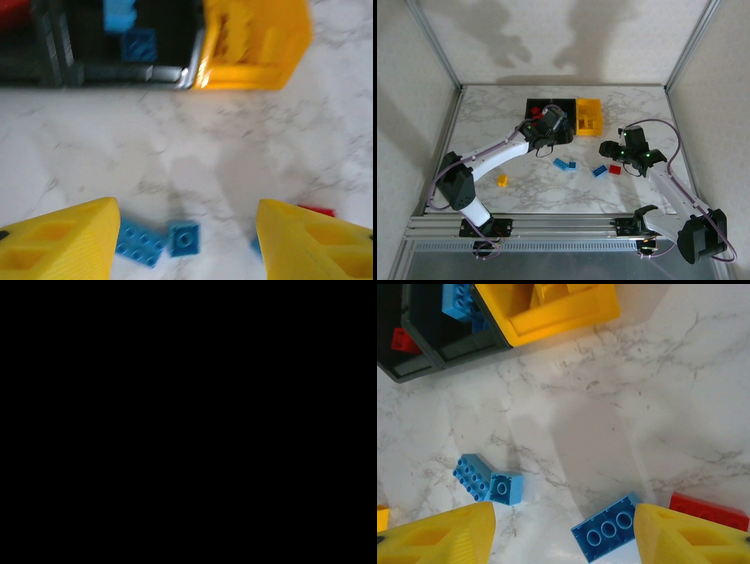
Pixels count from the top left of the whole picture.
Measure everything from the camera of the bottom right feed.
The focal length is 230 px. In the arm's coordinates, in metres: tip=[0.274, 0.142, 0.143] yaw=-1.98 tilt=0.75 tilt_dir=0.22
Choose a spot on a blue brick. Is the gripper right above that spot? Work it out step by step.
Blue brick: at (605, 533)
Spot straight below the gripper: (635, 485)
Gap right in the image ≈ -0.021 m
Gap up in the image ≈ -0.039 m
Image right, in the arm's axes = (cos(yaw), sin(yaw)) = (cos(-1.98), sin(-1.98)) = (-0.398, -0.917)
Image up, in the arm's axes = (-sin(yaw), cos(yaw)) = (0.917, -0.398)
Move = gap right × image right + gap up × image up = -0.021 × (-0.398, -0.917) + (-0.039) × (0.917, -0.398) = (-0.027, 0.035) m
New position = tip + move = (0.274, 0.142) + (-0.027, 0.035) = (0.247, 0.177) m
Length of the move = √((-0.027)² + 0.035²) = 0.044 m
Lined up (within 0.02 m)? 0.044 ≥ 0.02, so no
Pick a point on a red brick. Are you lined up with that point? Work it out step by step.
Red brick: at (708, 511)
Spot straight below the gripper: (635, 485)
Gap right in the image ≈ 0.054 m
Gap up in the image ≈ -0.014 m
Image right, in the arm's axes = (cos(yaw), sin(yaw)) = (cos(-1.98), sin(-1.98)) = (-0.398, -0.917)
Image up, in the arm's axes = (-sin(yaw), cos(yaw)) = (0.917, -0.398)
Move = gap right × image right + gap up × image up = 0.054 × (-0.398, -0.917) + (-0.014) × (0.917, -0.398) = (-0.034, -0.044) m
New position = tip + move = (0.274, 0.142) + (-0.034, -0.044) = (0.240, 0.098) m
Length of the move = √((-0.034)² + (-0.044)²) = 0.056 m
Lined up (within 0.02 m)? 0.056 ≥ 0.02, so no
